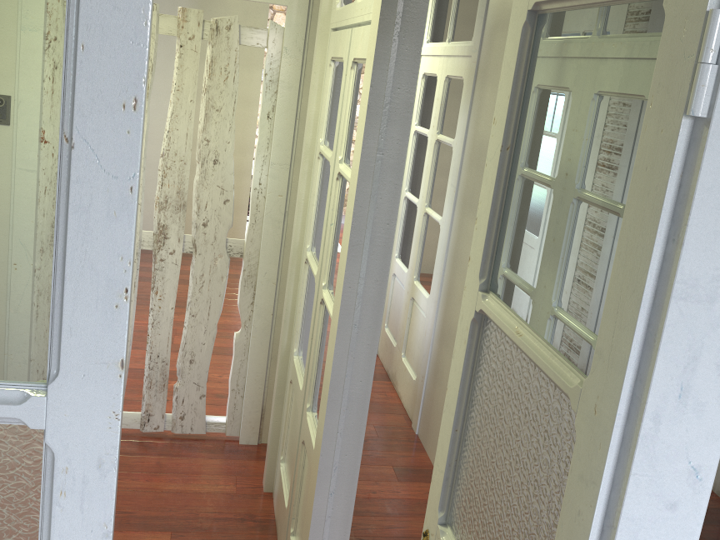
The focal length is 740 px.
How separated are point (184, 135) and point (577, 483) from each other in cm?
286

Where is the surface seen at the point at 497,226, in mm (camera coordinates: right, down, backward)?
(222, -71, -1201)

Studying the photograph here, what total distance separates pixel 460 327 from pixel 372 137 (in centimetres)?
73

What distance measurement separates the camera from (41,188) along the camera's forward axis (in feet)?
2.09

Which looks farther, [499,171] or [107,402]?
[499,171]

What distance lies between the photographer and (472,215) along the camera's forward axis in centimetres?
360

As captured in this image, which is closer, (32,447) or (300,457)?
(32,447)

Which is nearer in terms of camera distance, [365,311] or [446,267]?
[365,311]

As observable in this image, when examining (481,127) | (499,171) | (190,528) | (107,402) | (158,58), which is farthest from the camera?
(158,58)

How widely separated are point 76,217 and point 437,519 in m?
0.94

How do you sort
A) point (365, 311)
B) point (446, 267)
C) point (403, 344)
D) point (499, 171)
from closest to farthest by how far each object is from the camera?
point (499, 171), point (365, 311), point (446, 267), point (403, 344)

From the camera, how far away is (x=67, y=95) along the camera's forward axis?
615 mm

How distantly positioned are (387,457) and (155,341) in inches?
52.7

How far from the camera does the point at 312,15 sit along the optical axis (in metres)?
3.31

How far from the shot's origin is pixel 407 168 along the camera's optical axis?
4.85 metres

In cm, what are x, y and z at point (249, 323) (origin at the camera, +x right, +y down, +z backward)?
(-55, 27, -371)

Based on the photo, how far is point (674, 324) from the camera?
0.76m

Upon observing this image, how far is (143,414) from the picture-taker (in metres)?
3.75

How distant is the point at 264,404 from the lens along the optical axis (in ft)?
12.5

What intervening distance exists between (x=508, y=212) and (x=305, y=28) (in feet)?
7.90

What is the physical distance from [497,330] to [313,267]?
169 centimetres

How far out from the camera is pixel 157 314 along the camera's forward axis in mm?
3609

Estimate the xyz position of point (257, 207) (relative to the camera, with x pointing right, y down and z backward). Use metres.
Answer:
(-0.49, -0.30, -3.55)
